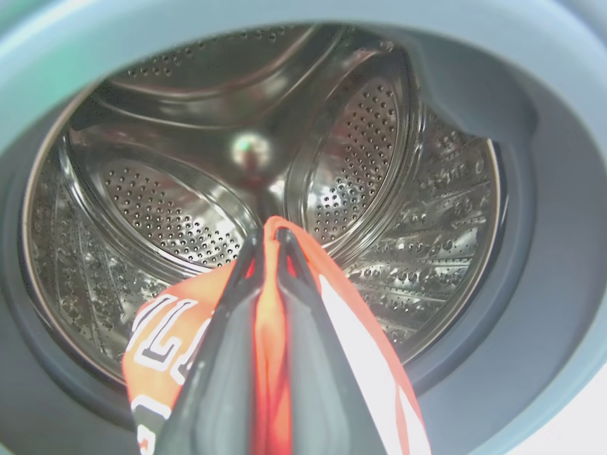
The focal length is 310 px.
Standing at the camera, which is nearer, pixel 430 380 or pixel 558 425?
pixel 558 425

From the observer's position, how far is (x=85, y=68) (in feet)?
0.220

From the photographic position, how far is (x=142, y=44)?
0.067 m

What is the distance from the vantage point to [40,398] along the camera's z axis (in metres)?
0.158

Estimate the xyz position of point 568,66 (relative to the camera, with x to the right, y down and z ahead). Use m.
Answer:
(0.073, -0.045, 0.088)

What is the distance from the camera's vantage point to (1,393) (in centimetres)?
13.5

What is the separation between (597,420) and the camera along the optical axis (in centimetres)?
21.0

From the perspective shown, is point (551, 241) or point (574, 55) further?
point (551, 241)

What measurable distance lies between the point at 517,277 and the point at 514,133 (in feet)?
0.372

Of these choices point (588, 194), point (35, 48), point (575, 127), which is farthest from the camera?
point (588, 194)

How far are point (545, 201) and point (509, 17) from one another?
0.135m

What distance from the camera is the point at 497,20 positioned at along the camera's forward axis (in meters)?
0.079

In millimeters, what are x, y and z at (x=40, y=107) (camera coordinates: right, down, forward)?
(-67, -31, 72)

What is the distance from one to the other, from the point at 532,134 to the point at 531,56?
0.083m

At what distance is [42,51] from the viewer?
6.6 cm

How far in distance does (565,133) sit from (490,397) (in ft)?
0.607

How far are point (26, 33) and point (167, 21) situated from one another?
0.035 metres

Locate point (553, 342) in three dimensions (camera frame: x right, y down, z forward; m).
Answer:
(0.147, 0.068, 0.193)

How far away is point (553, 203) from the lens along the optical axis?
0.175 meters

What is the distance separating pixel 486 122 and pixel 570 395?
16.6cm

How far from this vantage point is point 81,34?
0.064m

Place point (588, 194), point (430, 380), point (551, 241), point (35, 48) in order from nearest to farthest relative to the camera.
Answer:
point (35, 48) < point (588, 194) < point (551, 241) < point (430, 380)

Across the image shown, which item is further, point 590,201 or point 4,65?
point 590,201
